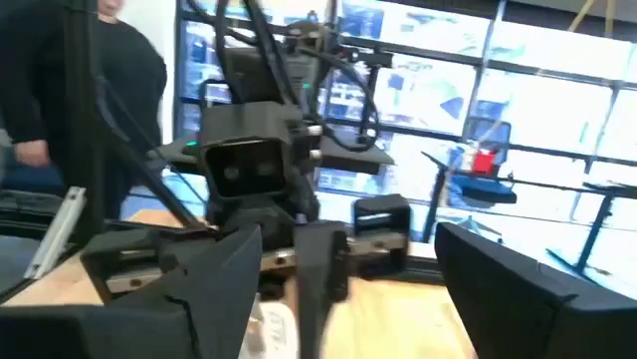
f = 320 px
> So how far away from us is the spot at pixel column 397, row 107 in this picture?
Relative to the camera, the spot at pixel column 397, row 107 sits at a depth of 349.8 cm.
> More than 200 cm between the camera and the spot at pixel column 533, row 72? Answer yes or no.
Yes.
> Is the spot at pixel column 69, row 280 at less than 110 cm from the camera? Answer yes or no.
Yes.
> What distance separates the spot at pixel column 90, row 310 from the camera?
From the look of it, the spot at pixel column 90, row 310 is 3.7 cm from the camera.
